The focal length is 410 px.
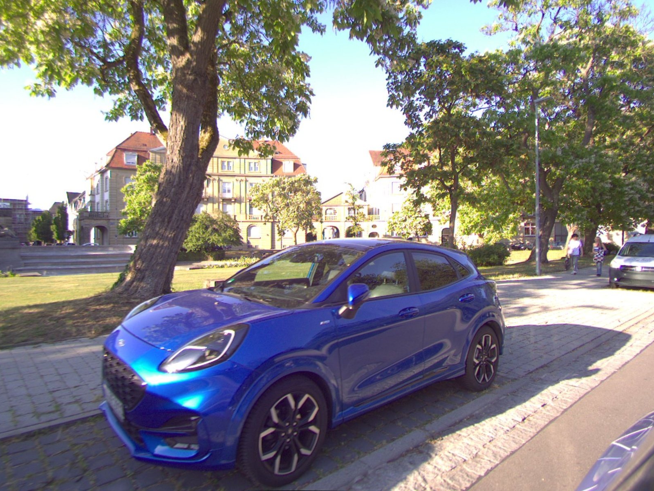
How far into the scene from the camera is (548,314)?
8.64 m

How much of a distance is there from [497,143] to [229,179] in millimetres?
66533

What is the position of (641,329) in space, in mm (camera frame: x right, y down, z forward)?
(5550, 1423, 7631)

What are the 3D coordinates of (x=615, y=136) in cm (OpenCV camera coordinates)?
(1806, -663, 2685)

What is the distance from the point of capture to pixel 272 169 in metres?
79.2

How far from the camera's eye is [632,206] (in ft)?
84.7

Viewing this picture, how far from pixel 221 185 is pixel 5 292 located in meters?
61.3

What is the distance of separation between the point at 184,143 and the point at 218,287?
16.6ft

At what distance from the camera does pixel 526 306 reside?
9.41 meters

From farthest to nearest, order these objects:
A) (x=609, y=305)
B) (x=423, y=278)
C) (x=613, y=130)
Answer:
(x=613, y=130), (x=609, y=305), (x=423, y=278)

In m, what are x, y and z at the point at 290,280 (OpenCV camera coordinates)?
(-0.40, 0.36, 4.33)

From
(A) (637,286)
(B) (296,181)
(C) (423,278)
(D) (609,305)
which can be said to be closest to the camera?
(C) (423,278)

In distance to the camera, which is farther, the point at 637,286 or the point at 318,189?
the point at 318,189

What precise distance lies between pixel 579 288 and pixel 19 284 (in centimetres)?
2480

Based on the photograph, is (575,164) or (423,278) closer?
(423,278)

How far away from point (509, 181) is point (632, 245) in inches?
499

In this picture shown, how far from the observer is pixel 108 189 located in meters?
68.0

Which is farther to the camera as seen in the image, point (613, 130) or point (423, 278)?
point (613, 130)

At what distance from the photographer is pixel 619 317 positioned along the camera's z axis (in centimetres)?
875

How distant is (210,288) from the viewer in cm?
382

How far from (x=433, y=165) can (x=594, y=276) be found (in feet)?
24.4

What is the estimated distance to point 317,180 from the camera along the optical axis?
63748 millimetres

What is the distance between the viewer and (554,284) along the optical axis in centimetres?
1356
